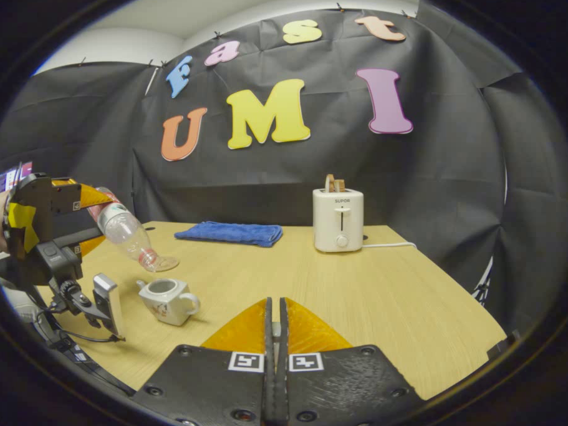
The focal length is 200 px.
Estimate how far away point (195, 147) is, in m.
0.868
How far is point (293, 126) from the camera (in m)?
0.676
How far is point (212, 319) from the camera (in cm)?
23.3
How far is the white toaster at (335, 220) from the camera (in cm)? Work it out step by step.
True size ~ 12.4 cm
Edges: (313, 220), (363, 220)
Apparent size = 363 - 313 = 50 px
Distance from the camera = focal length * true size / apparent size = 200 * 12.4 / 50 = 49.6 cm
